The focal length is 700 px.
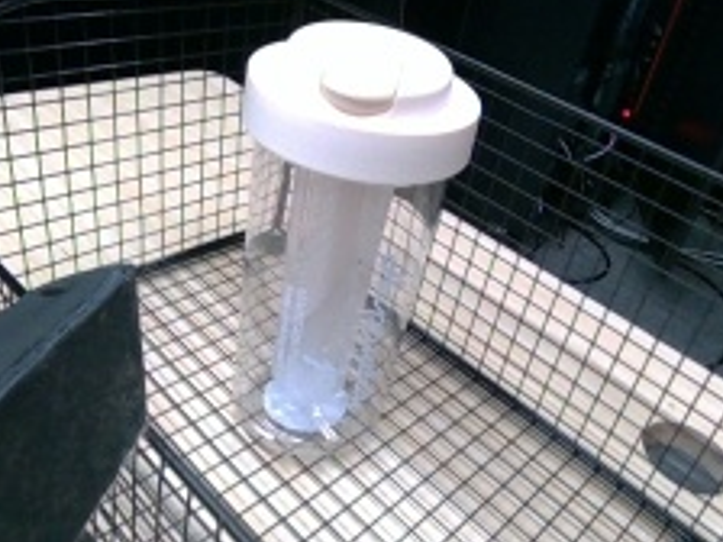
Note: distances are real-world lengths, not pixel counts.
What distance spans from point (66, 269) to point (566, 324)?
306 millimetres

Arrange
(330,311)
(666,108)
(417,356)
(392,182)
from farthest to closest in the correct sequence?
(666,108), (417,356), (330,311), (392,182)

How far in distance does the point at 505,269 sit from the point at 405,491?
0.708 ft

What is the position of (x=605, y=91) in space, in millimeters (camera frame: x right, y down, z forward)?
(604, -444, 1690)

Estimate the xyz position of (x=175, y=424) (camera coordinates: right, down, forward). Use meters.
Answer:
(-0.085, 0.070, 0.332)

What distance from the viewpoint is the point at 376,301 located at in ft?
0.886

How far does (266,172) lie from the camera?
9.83 inches

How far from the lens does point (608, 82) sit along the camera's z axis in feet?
5.543

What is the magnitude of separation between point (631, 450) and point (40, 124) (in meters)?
0.474

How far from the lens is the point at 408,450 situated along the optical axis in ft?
1.118

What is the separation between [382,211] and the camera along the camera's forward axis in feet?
0.798

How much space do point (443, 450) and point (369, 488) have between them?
0.046 meters

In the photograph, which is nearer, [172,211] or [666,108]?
[172,211]

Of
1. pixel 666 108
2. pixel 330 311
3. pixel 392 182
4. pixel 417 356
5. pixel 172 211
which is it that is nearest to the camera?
pixel 392 182

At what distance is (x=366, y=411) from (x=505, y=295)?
17.4 cm

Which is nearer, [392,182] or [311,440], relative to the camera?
[392,182]

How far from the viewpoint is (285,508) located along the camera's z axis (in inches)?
11.94

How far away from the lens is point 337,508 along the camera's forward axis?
307 millimetres

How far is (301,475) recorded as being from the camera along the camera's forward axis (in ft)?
1.044

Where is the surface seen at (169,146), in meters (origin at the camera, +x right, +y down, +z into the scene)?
(-0.150, -0.098, 0.554)

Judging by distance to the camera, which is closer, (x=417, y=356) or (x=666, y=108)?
(x=417, y=356)

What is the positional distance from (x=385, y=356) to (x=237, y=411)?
3.20 inches

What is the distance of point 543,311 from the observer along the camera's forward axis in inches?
17.32
